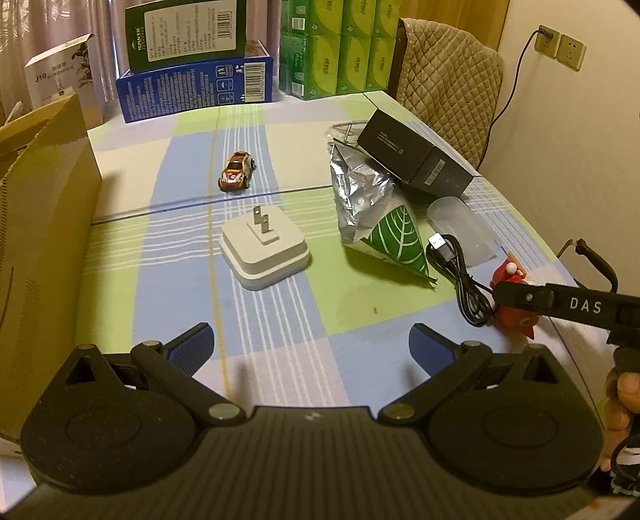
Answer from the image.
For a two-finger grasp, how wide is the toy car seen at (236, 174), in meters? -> 0.031 meters
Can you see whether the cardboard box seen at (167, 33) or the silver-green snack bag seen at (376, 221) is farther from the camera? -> The cardboard box
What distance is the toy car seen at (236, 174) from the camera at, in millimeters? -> 309 millimeters
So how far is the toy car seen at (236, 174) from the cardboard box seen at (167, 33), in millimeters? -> 308 millimeters
